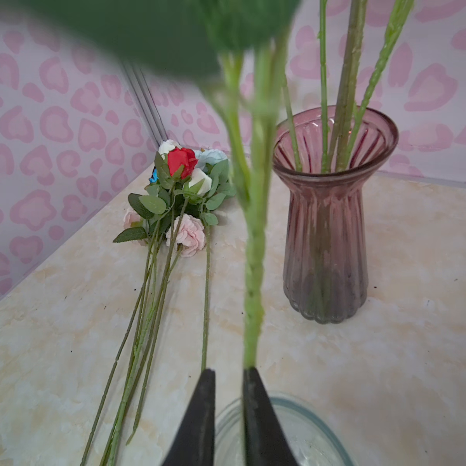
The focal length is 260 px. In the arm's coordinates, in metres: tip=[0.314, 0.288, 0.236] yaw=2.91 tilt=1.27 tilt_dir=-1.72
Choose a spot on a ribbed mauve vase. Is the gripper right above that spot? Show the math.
Ribbed mauve vase: pixel (326, 282)
Going straight down, the gripper lands at: (286, 464)
Gap right in the image ≈ 0.072 m
Gap up in the image ≈ 0.127 m
Image right, in the arm's axes = (cos(yaw), sin(yaw)) = (cos(2.91), sin(2.91)) = (-0.973, 0.230)
Image up, in the arm's axes = (-sin(yaw), cos(yaw)) = (-0.230, -0.973)
Move = gap right · image right + gap up · image up = 0.072 · (-0.973, 0.230) + 0.127 · (-0.230, -0.973) = (-0.099, -0.107) m
New position = tip + move = (0.314, 0.288) + (-0.099, -0.107) = (0.215, 0.181) m
Length of the move = √((-0.099)² + (-0.107)²) = 0.146 m
Lined up (within 0.02 m)? 0.146 ≥ 0.02, so no
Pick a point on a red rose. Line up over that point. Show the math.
Red rose: pixel (181, 157)
Going straight down, the gripper lands at: (286, 464)
Gap right in the image ≈ -0.106 m
Gap up in the image ≈ 0.384 m
Image right, in the arm's axes = (cos(yaw), sin(yaw)) = (cos(2.91), sin(2.91)) = (-0.973, 0.230)
Image up, in the arm's axes = (-sin(yaw), cos(yaw)) = (-0.230, -0.973)
Move = gap right · image right + gap up · image up = -0.106 · (-0.973, 0.230) + 0.384 · (-0.230, -0.973) = (0.015, -0.398) m
New position = tip + move = (0.314, 0.288) + (0.015, -0.398) = (0.329, -0.110) m
Length of the move = √(0.015² + (-0.398)²) = 0.398 m
Lined up before the move (within 0.02 m)? 0.398 ≥ 0.02, so no
